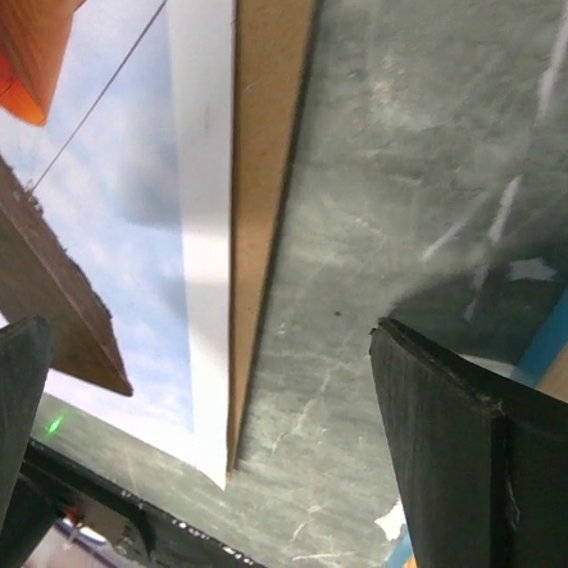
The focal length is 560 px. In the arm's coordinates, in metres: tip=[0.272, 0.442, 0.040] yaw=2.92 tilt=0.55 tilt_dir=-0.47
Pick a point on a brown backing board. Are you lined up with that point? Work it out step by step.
Brown backing board: at (260, 116)
Where the gripper would land: (251, 277)
Error right in the image ≈ 0.002 m
Error up in the image ≈ 0.052 m
Image right, in the arm's axes = (cos(yaw), sin(yaw)) = (cos(2.92), sin(2.92)) = (-0.976, 0.220)
Image up, in the arm's axes = (-sin(yaw), cos(yaw)) = (-0.220, -0.976)
Move = error right * image right + error up * image up = 0.002 * (-0.976, 0.220) + 0.052 * (-0.220, -0.976) = (-0.013, -0.050) m
New position = tip + move = (0.272, 0.442) + (-0.013, -0.050) = (0.259, 0.392) m
Length of the move = sqrt((-0.013)^2 + (-0.050)^2) = 0.052 m
Lined up (within 0.02 m)? 0.052 >= 0.02, so no
